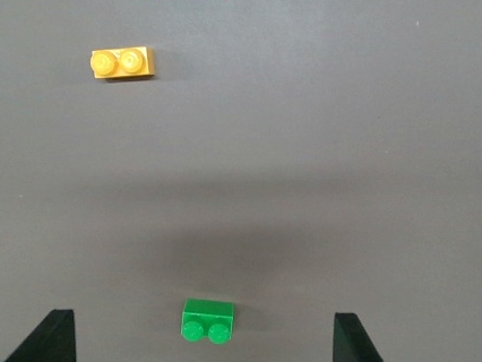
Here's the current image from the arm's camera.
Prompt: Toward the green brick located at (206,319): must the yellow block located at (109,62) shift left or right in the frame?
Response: right

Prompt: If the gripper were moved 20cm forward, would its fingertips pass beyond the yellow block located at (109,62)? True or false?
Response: false

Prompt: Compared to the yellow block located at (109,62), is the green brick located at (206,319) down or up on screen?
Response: down

